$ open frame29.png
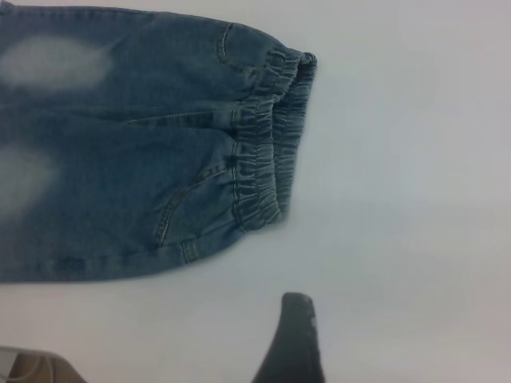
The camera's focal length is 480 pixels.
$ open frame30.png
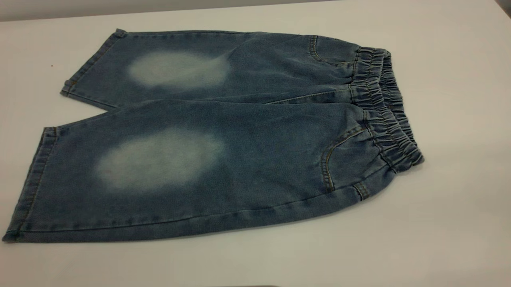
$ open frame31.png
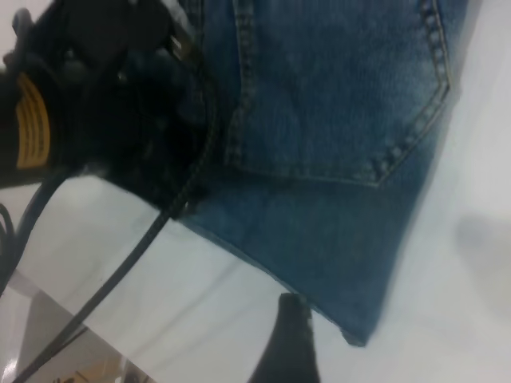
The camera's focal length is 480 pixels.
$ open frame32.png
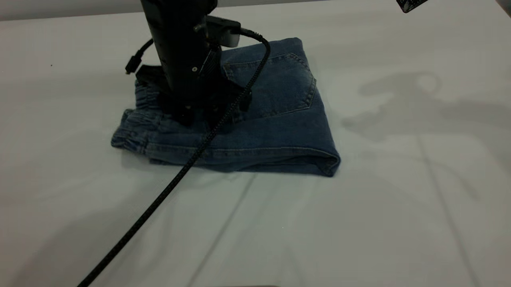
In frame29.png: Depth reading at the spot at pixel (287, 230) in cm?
47.1
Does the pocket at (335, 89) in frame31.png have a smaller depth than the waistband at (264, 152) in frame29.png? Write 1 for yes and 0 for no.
1
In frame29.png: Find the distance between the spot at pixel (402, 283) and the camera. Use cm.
42.9
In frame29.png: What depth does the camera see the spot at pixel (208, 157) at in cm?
51.8
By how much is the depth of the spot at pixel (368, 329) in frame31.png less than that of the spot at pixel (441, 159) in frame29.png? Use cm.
17.3
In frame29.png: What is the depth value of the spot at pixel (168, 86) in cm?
56.0
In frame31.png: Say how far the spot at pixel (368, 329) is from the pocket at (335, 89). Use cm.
15.7
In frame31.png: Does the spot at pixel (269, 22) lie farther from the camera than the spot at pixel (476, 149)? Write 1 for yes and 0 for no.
1
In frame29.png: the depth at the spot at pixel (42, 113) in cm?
56.4
